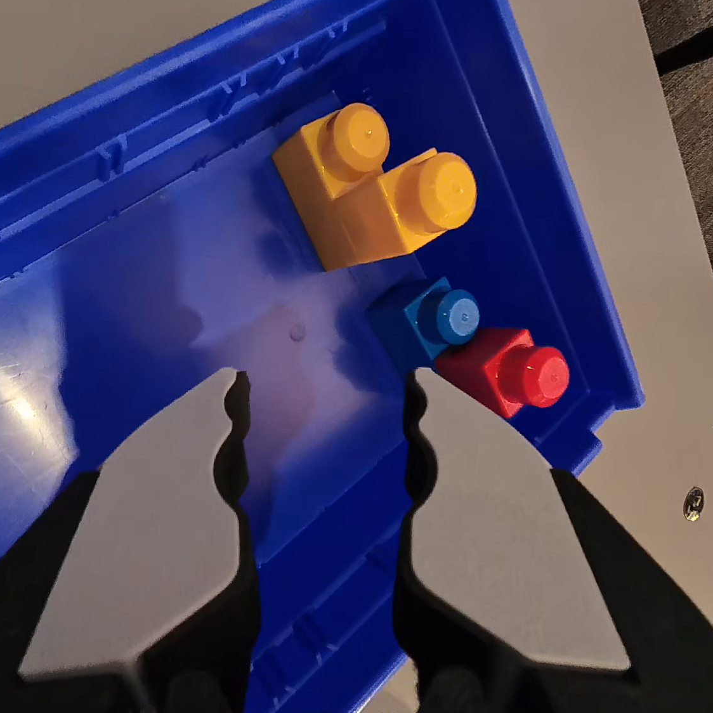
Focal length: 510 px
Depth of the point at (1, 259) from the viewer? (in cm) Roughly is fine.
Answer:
18
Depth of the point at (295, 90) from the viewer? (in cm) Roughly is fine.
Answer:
23
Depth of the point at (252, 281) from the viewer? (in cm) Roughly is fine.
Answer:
26
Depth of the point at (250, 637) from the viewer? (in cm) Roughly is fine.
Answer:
7
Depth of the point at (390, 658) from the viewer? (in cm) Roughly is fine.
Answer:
19
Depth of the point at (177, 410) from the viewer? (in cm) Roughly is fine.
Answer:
11
